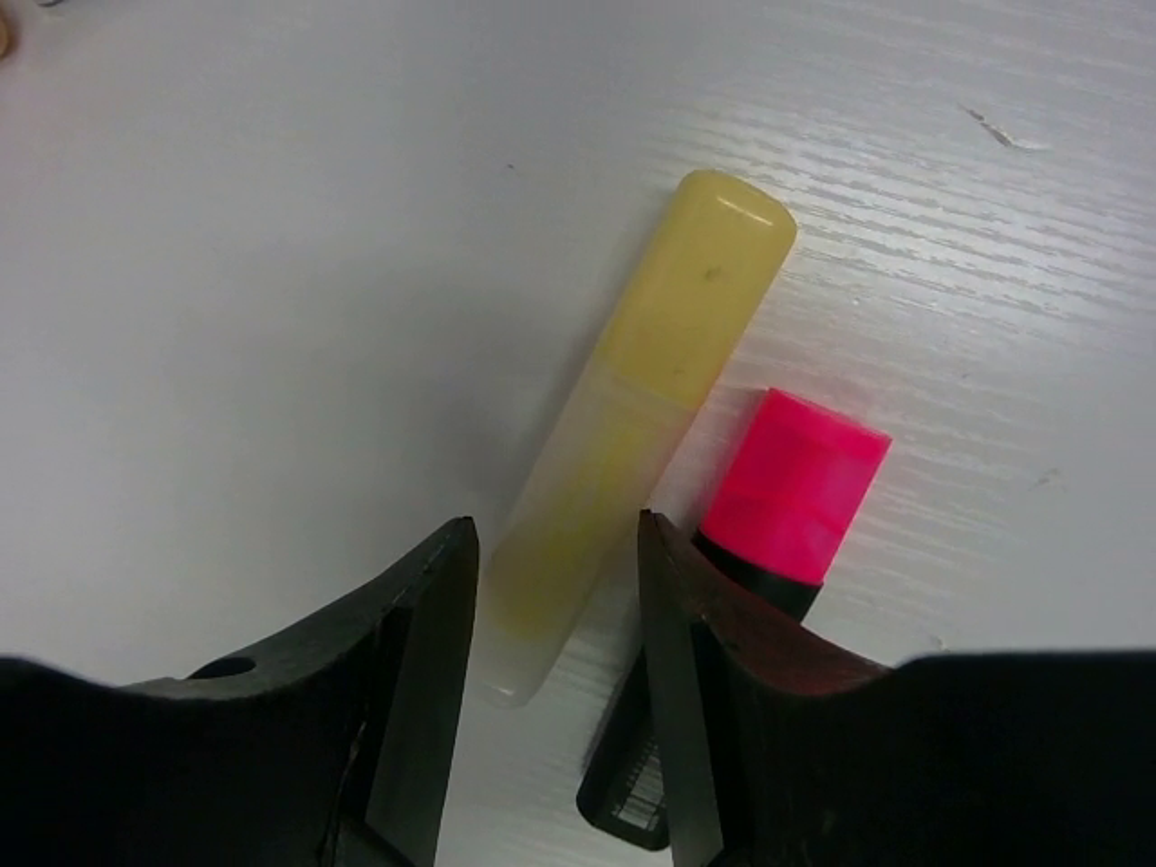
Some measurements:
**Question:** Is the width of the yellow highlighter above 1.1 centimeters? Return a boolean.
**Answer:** True

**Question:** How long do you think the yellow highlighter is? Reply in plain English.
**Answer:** It's 12.0 centimeters long.

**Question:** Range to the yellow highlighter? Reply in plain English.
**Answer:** About 13.0 centimeters.

